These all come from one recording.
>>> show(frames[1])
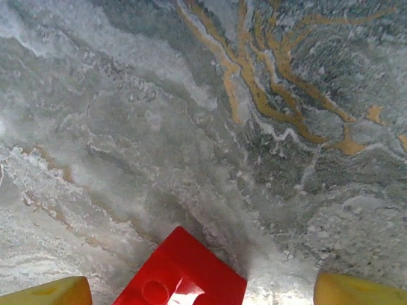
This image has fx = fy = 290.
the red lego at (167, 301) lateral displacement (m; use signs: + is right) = -0.011
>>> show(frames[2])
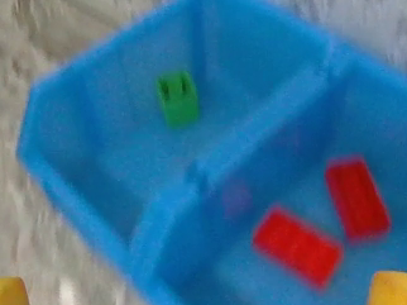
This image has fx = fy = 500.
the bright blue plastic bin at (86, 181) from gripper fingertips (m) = 0.371
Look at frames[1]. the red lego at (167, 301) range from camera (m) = 0.092
